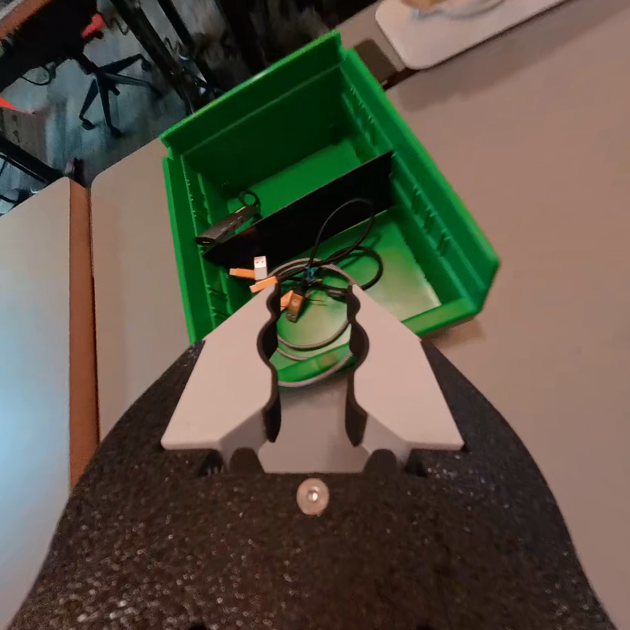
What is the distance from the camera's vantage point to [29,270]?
1.376ft

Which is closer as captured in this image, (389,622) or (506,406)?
(389,622)

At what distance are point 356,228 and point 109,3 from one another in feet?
13.176

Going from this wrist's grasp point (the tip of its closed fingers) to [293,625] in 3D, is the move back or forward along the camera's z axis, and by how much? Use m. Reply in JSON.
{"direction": "back", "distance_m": 0.116}

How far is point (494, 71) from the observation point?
0.312 m

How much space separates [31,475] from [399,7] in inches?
30.73

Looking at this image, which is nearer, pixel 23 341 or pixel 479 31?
pixel 479 31

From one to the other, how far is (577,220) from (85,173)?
2.638m

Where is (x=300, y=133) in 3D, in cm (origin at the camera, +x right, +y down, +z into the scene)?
(-1.8, -22.3, 32.4)

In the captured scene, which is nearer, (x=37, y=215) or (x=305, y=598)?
(x=305, y=598)

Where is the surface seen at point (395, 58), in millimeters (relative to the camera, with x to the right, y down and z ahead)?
(110, -350, 361)

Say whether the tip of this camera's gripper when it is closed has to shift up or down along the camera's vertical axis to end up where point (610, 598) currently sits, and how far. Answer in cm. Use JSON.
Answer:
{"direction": "down", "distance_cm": 20.0}

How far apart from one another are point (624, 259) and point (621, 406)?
122 millimetres

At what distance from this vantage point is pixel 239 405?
0.235 feet

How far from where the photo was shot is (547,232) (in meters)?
0.246

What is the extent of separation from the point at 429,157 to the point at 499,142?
0.558 ft

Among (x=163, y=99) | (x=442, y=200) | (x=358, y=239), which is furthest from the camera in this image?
(x=163, y=99)

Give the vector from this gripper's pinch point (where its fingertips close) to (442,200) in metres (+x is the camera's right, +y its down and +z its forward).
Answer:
(0.089, -0.066, 0.032)

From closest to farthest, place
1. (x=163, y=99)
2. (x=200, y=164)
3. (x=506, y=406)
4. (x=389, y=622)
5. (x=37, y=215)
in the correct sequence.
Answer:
(x=389, y=622)
(x=506, y=406)
(x=200, y=164)
(x=37, y=215)
(x=163, y=99)

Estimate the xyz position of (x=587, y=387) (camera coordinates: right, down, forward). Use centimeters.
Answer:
(21.2, 5.7, 20.6)

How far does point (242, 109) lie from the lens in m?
0.287

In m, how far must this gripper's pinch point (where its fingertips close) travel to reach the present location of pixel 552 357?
0.212

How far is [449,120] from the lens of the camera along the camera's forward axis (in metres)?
0.310

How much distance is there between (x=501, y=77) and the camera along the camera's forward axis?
1.007ft

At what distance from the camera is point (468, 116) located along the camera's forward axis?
0.304 metres

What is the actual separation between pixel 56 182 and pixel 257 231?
47.7cm

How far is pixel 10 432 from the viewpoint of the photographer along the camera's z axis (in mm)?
336
